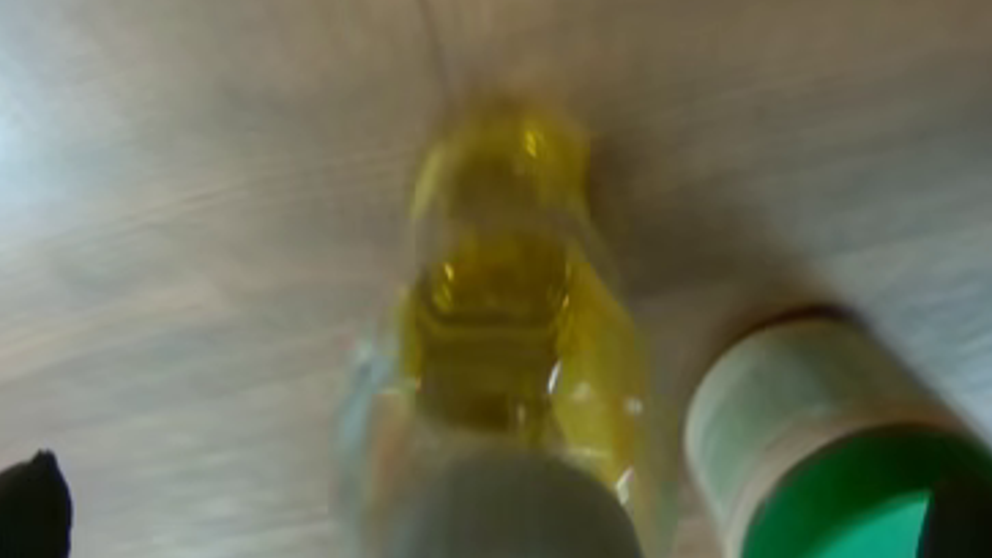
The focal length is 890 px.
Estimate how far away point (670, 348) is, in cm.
24.4
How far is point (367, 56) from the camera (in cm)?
22.3
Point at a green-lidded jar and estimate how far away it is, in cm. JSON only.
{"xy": [826, 441], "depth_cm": 18.4}
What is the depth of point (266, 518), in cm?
25.7
